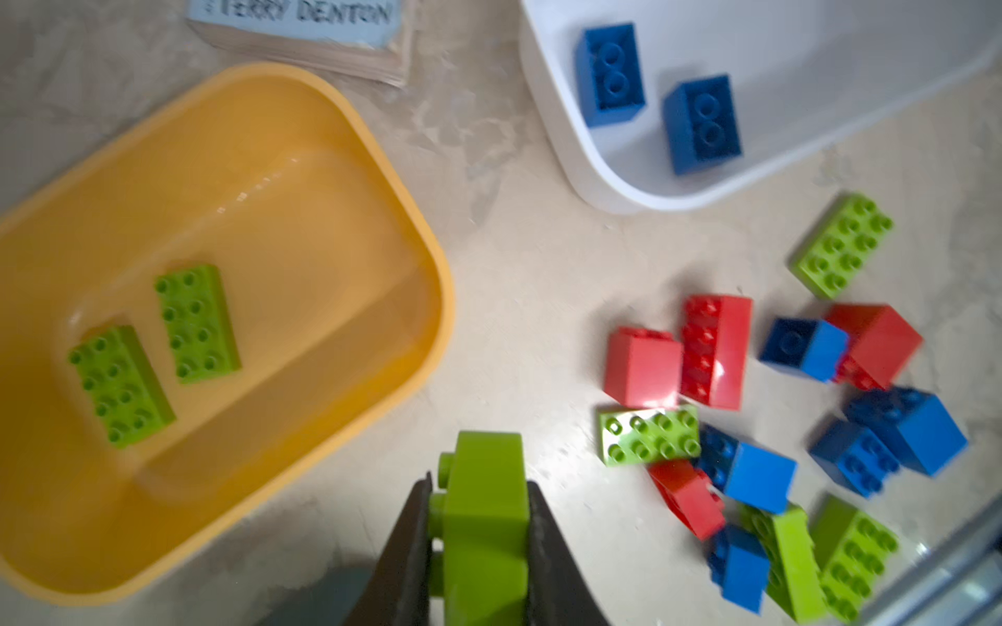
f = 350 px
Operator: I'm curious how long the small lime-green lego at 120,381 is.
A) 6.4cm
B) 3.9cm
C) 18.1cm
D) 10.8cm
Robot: A
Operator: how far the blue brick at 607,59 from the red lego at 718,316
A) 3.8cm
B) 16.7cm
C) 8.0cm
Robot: B
